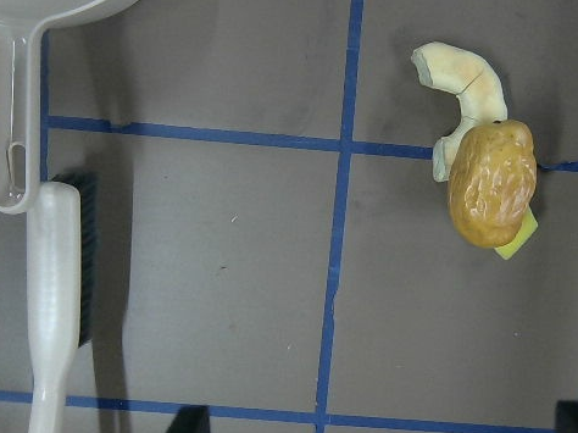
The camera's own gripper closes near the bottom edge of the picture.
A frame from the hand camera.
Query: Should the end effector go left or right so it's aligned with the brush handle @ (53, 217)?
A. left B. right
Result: A.
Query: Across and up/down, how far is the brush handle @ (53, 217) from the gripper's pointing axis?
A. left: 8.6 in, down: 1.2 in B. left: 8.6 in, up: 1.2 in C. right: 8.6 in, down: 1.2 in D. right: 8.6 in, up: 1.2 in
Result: B.
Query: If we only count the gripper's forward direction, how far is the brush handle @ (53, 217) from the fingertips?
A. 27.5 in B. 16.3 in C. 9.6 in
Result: C.
